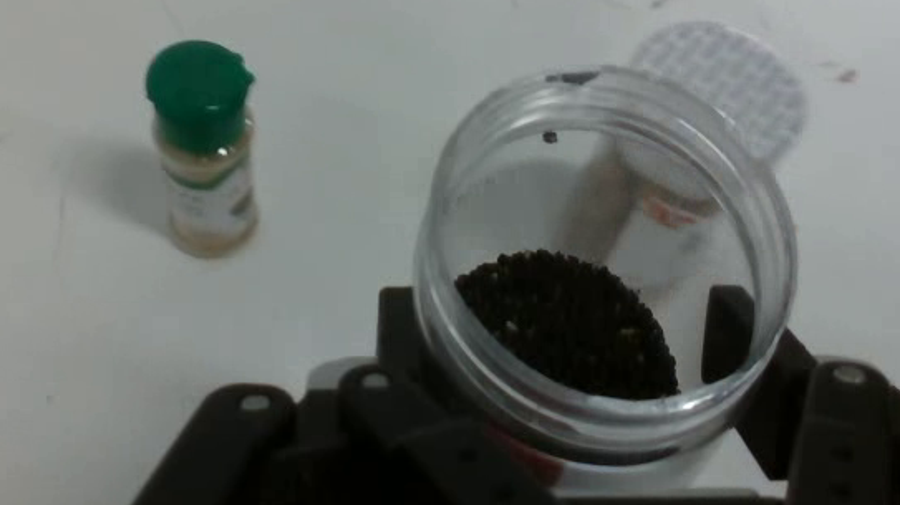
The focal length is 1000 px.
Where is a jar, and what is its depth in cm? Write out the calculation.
Pixel: (199, 83)
Endpoints: (158, 150), (249, 147)
Apparent span = sqrt((249 - 158)^2 + (150 - 147)^2) = 91 px
True span: about 3.3 cm
Depth = focal length * true span / apparent span = 1000 * 3.3 / 91 = 36.3 cm
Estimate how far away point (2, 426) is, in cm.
39.1
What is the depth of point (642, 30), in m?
0.522
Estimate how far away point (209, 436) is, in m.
0.133
